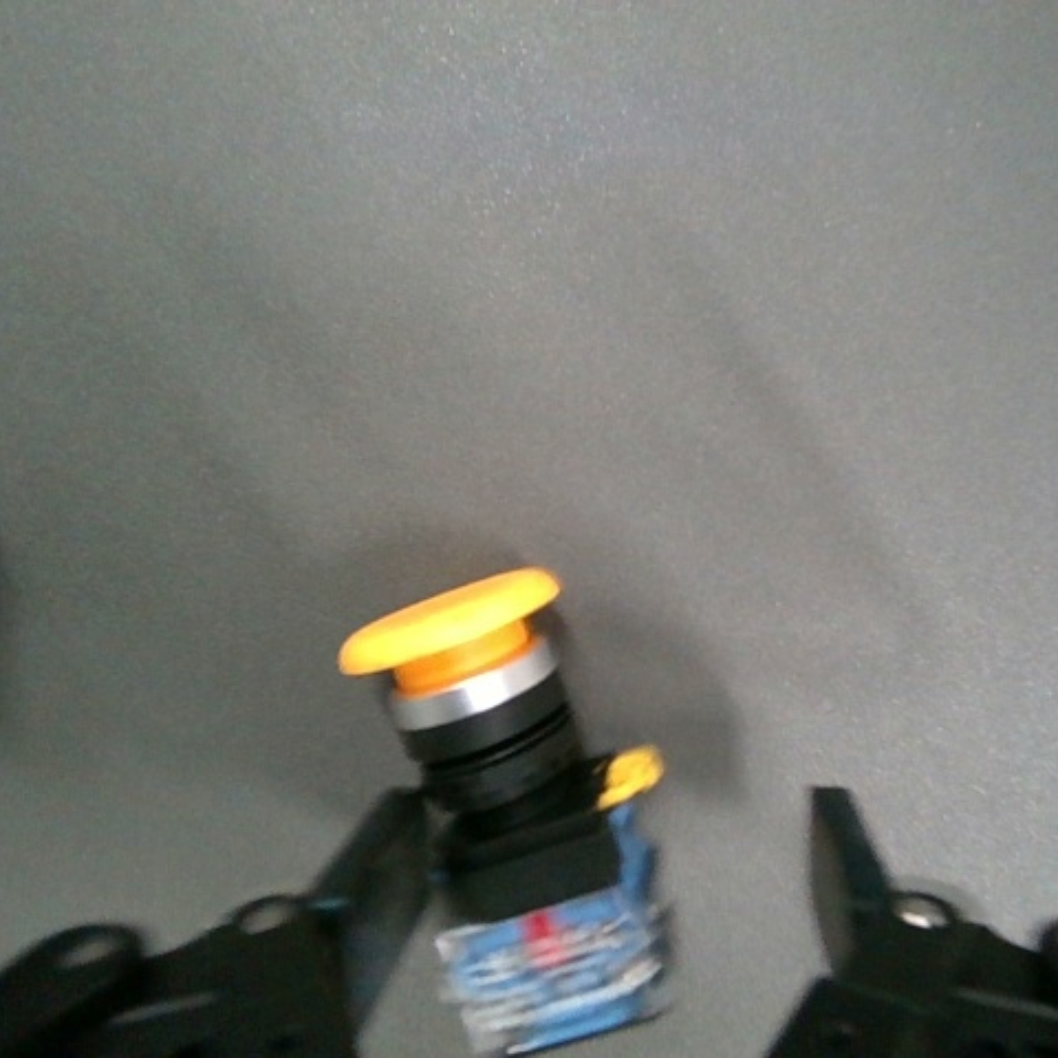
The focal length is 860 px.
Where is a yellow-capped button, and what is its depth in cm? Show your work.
Pixel: (468, 629)
Endpoints: (359, 674), (559, 594)
Apparent size = sqrt((559 - 359)^2 + (674 - 594)^2) = 215 px
True size: about 3.7 cm
Depth = focal length * true size / apparent size = 860 * 3.7 / 215 = 14.8 cm
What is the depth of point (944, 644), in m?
0.182
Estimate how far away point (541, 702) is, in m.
0.149
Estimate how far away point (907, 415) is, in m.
0.179
